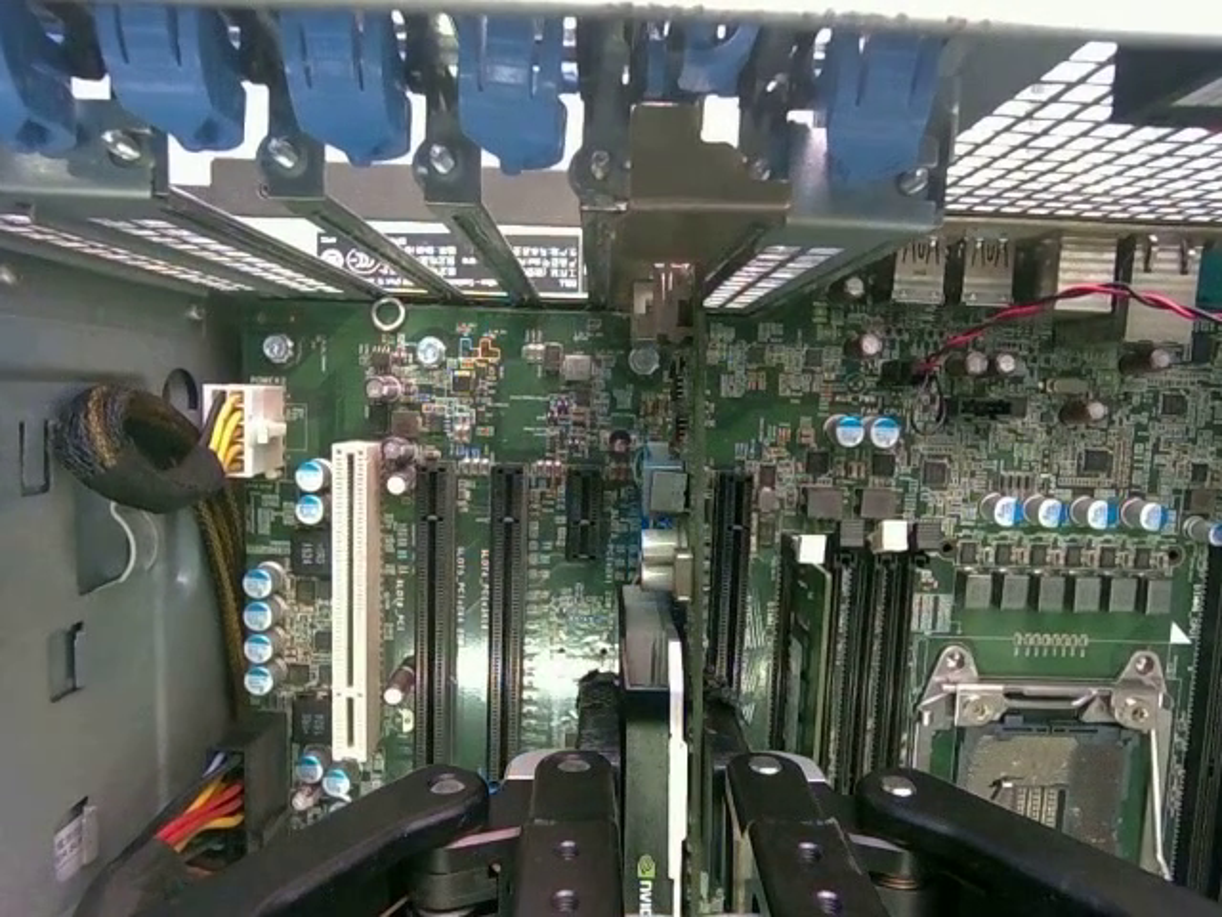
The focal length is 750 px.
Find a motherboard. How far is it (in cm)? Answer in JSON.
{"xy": [951, 577], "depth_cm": 21.3}
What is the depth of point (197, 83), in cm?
8.2
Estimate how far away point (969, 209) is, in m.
0.168
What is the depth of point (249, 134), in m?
0.094
